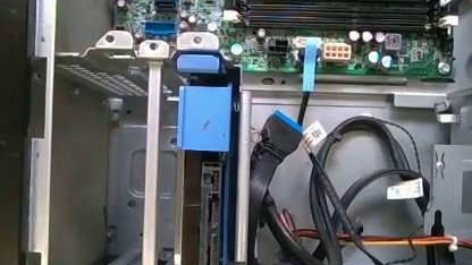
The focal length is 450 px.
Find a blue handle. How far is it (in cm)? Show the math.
Position in the image: (205, 117)
Edge pixels: (204, 87), (204, 151)
Span in the image = 151 - 87 = 64 px
True span ≈ 2.6 cm
Depth = focal length * true span / span in the image = 450 * 2.6 / 64 = 18.3 cm
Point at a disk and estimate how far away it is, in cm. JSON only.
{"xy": [205, 220], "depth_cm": 19.0}
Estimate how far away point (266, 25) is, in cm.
32.0
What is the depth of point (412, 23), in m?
0.317
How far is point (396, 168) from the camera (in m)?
0.329
